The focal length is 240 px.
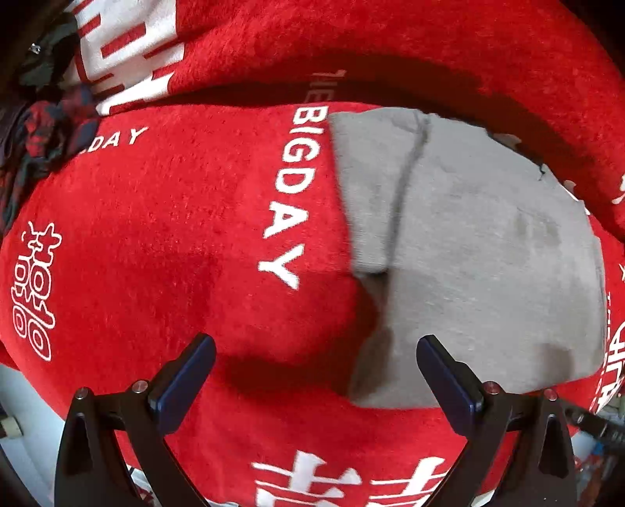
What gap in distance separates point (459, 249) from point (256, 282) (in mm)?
148

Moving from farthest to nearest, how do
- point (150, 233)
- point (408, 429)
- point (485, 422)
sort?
point (150, 233), point (408, 429), point (485, 422)

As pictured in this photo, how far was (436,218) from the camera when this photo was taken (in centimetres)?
16.2

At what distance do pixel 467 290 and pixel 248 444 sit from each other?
7.51 inches

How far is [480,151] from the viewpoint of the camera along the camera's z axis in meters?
0.185

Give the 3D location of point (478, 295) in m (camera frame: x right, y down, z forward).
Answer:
(0.118, 0.024, 0.143)

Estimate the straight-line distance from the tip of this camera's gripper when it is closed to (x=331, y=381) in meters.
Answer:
0.046

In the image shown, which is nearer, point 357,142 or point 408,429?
point 408,429

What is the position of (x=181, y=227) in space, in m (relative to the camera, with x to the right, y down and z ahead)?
(-0.110, -0.028, 0.179)

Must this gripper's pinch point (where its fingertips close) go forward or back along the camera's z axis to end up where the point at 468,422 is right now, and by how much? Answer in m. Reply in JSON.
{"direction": "back", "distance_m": 0.076}

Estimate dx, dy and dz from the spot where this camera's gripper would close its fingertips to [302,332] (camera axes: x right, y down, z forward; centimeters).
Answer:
(-0.7, 1.1, 2.2)

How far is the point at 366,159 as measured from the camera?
0.592 feet

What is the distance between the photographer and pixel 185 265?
17.1 cm

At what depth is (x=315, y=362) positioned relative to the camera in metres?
0.147

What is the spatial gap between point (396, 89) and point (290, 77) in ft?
0.406

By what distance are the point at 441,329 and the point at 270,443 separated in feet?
0.458

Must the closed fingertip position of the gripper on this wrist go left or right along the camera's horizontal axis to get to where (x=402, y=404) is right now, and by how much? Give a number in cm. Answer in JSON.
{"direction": "right", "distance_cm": 5.6}

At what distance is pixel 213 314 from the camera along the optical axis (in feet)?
0.527

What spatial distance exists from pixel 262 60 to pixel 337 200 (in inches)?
7.41

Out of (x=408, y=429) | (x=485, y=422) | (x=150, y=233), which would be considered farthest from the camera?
(x=150, y=233)

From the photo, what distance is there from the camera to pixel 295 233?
173mm

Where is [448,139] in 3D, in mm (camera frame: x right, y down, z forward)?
(130, -119, 185)

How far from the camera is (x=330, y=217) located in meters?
0.175

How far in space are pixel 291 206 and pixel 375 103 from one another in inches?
6.44

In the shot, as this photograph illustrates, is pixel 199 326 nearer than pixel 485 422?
No

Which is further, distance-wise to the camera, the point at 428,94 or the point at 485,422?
the point at 428,94

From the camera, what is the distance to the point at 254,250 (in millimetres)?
171
